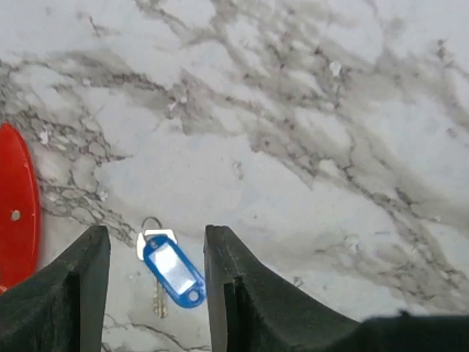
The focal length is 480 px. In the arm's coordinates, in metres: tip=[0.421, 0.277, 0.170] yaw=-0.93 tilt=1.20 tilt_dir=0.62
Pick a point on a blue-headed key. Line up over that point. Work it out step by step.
Blue-headed key: at (171, 271)
Where the gripper would land: (156, 283)
Offset right in the picture ≈ 0.010 m
Offset up in the picture ≈ 0.007 m
Picture right, in the arm's axes = (cos(yaw), sin(yaw)) = (cos(-0.93), sin(-0.93)) = (0.598, -0.802)
Picture up, in the arm's axes = (-sin(yaw), cos(yaw)) = (0.802, 0.598)
Move = offset right * picture right + offset up * picture up = 0.010 * (0.598, -0.802) + 0.007 * (0.802, 0.598) = (0.012, -0.004) m
Target = tip + move = (0.421, 0.277) + (0.012, -0.004) = (0.433, 0.273) m
Length of the move = sqrt(0.012^2 + (-0.004)^2) = 0.013 m
Already lined up (within 0.02 m)? 0.013 < 0.02, so yes
